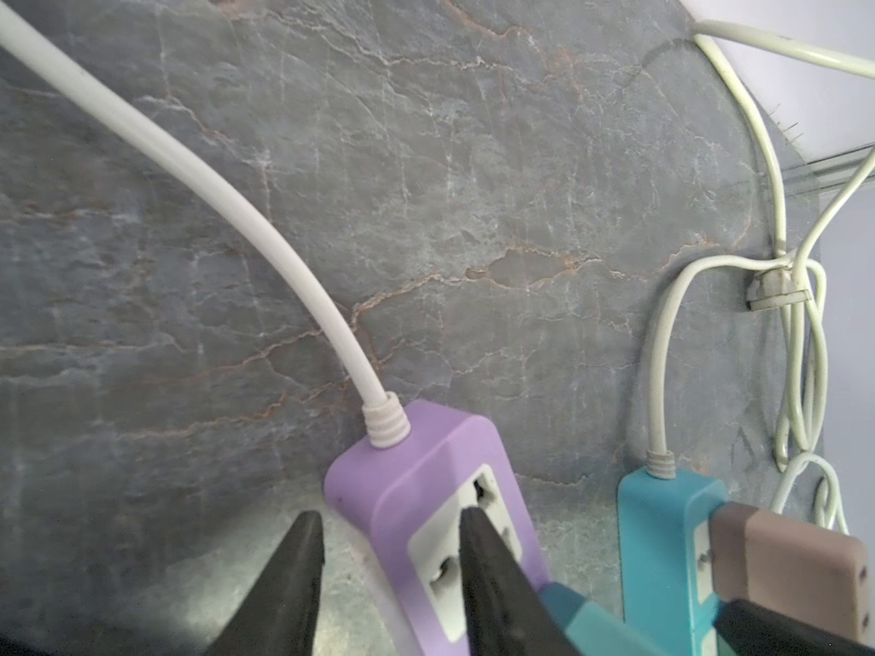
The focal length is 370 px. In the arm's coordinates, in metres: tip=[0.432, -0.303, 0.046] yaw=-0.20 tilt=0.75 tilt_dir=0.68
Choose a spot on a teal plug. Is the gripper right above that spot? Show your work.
Teal plug: pixel (591, 627)
Going straight down, the gripper lands at: (382, 535)
Gap right in the image ~ 0.056 m
Gap up in the image ~ -0.028 m
Image right, in the arm's axes = (cos(yaw), sin(yaw)) = (cos(-0.20), sin(-0.20)) = (0.980, -0.199)
Image up, in the arm's axes = (-sin(yaw), cos(yaw)) = (0.199, 0.980)
Move = gap right * image right + gap up * image up = 0.056 * (0.980, -0.199) + (-0.028) * (0.199, 0.980) = (0.049, -0.039) m
Goal = tip + move = (0.432, -0.303) + (0.049, -0.039) = (0.481, -0.342) m
Distance to move = sqrt(0.049**2 + (-0.039)**2) = 0.063 m
Lined up (within 0.02 m)? 0.063 >= 0.02, so no
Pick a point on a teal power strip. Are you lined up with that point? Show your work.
Teal power strip: pixel (671, 602)
Going straight down, the gripper lands at: (382, 535)
Gap right in the image ~ 0.165 m
Gap up in the image ~ -0.069 m
Image right, in the arm's axes = (cos(yaw), sin(yaw)) = (cos(-0.20), sin(-0.20)) = (0.980, -0.199)
Image up, in the arm's axes = (-sin(yaw), cos(yaw)) = (0.199, 0.980)
Move = gap right * image right + gap up * image up = 0.165 * (0.980, -0.199) + (-0.069) * (0.199, 0.980) = (0.148, -0.100) m
Goal = tip + move = (0.432, -0.303) + (0.148, -0.100) = (0.580, -0.403) m
Distance to move = sqrt(0.148**2 + (-0.100)**2) = 0.179 m
Lined up (within 0.02 m)? 0.179 >= 0.02, so no
